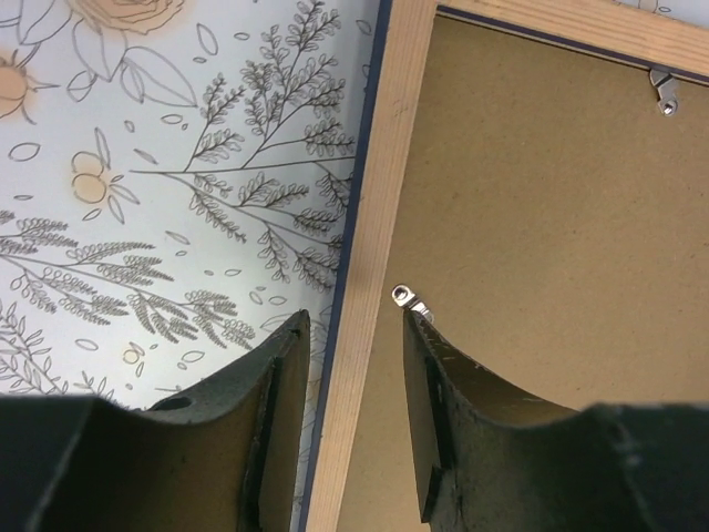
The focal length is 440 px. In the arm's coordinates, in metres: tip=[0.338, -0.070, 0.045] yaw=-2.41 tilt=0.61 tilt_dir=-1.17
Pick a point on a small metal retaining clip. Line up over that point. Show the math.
Small metal retaining clip: at (663, 82)
Spot straight below the gripper: (344, 304)
Offset right in the picture ~ 0.131 m
Offset up in the picture ~ 0.083 m
Picture right, in the arm's axes = (cos(yaw), sin(yaw)) = (cos(-2.41), sin(-2.41)) = (-0.744, -0.668)
Picture up, in the arm's axes = (-sin(yaw), cos(yaw)) = (0.668, -0.744)
Move = offset right * picture right + offset up * picture up = 0.131 * (-0.744, -0.668) + 0.083 * (0.668, -0.744) = (-0.042, -0.149) m
Target = tip + move = (0.338, -0.070) + (-0.042, -0.149) = (0.296, -0.219) m
Length of the move = sqrt((-0.042)**2 + (-0.149)**2) = 0.155 m
Lined up before moving (within 0.02 m)? 0.155 >= 0.02, so no
